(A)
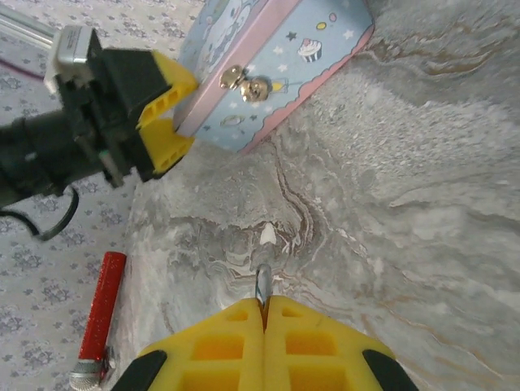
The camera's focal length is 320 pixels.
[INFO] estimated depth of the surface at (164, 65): 23 cm
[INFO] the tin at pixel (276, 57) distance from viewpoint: 22 cm
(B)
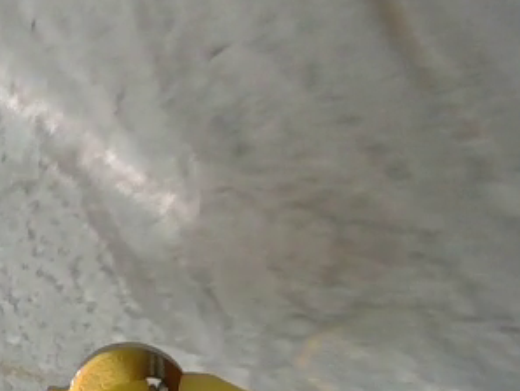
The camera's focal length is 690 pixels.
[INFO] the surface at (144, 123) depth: 11 cm
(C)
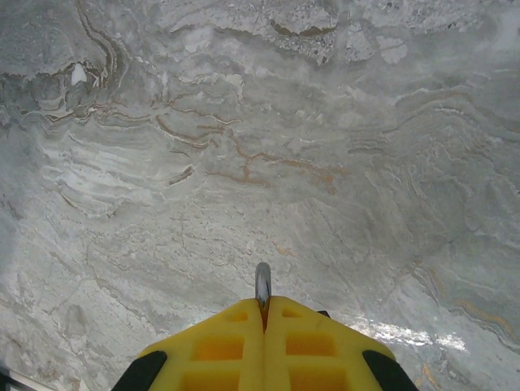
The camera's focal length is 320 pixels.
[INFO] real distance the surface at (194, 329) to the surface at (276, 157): 13 cm
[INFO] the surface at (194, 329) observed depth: 7 cm
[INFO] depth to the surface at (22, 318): 33 cm
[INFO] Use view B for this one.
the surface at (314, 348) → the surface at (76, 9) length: 7 cm
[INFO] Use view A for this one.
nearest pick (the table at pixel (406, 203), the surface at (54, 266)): The table at pixel (406, 203)
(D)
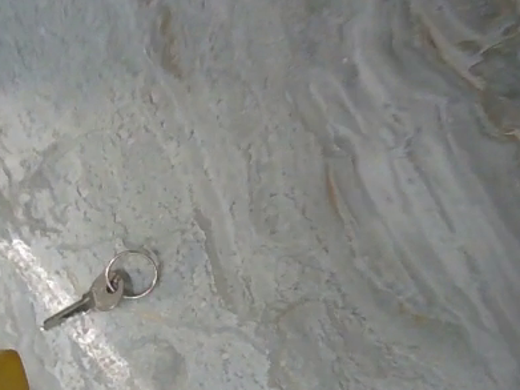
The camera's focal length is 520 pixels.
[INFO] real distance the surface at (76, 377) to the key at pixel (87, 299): 3 cm
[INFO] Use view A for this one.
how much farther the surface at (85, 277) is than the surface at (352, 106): 46 cm
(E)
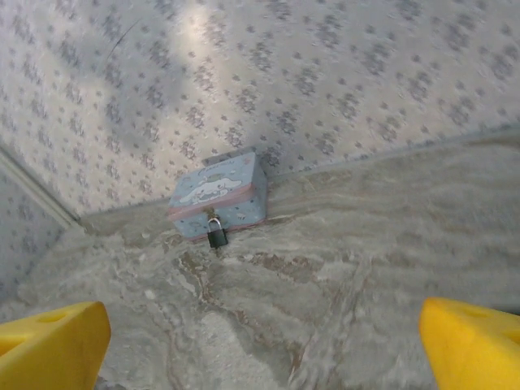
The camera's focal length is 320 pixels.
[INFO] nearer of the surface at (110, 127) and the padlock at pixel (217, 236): The padlock at pixel (217, 236)
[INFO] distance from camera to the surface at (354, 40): 49 cm
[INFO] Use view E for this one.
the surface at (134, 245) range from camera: 68 cm
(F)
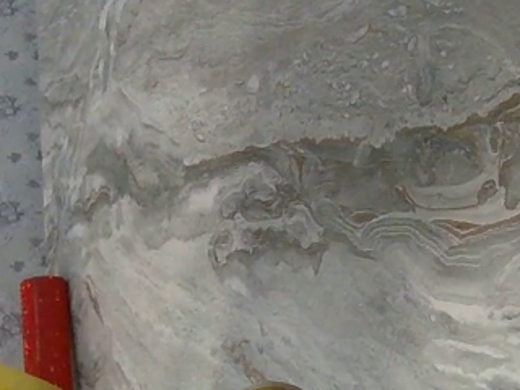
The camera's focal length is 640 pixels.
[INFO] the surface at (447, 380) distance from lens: 25 cm
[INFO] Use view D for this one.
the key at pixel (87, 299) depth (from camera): 22 cm
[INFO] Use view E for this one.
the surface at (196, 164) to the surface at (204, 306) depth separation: 24 cm
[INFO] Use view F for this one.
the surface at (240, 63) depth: 37 cm
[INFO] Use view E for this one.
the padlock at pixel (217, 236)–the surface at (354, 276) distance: 25 cm
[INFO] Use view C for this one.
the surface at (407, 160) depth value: 15 cm
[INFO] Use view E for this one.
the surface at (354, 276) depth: 42 cm
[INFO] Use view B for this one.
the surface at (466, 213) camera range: 10 cm
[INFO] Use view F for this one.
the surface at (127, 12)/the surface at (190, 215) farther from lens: The surface at (127, 12)
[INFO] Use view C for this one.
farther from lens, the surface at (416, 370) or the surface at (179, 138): The surface at (179, 138)
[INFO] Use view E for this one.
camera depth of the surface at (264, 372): 37 cm
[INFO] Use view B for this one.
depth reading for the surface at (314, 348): 12 cm
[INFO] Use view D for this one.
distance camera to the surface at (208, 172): 23 cm
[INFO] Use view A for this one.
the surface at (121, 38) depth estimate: 69 cm
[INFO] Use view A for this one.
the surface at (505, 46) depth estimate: 14 cm
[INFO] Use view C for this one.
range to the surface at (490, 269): 14 cm
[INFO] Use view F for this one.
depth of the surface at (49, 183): 63 cm
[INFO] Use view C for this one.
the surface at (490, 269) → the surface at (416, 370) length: 6 cm
